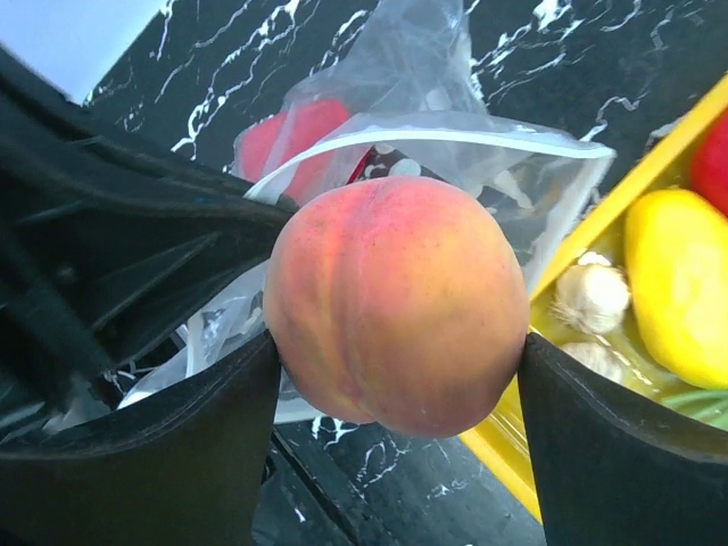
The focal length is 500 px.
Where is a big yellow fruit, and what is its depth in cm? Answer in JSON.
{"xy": [396, 298], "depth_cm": 11.7}
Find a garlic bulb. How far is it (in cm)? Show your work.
Location: (590, 302)
Edges: (555, 291), (628, 305)
Size in pixels = √((628 − 555)² + (305 − 291)²) = 74 px
Physical size ≈ 4.3 cm
Depth = focal length × physical size / size in pixels = 500 × 4.3 / 74 = 29.1 cm
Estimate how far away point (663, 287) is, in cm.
28.0
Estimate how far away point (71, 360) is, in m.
0.138
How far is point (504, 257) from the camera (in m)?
0.129
